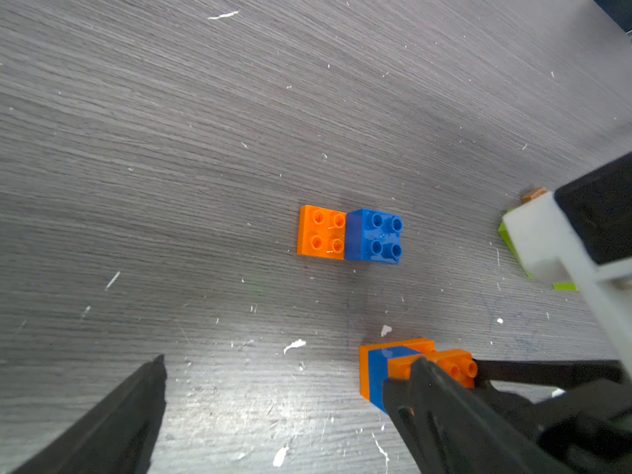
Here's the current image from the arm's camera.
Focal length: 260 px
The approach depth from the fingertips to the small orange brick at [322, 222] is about 10 centimetres.
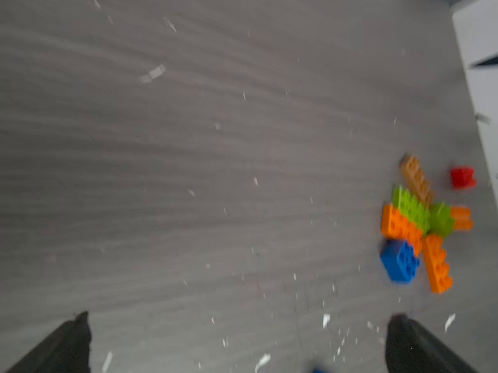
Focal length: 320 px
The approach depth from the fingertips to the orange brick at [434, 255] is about 26 centimetres.
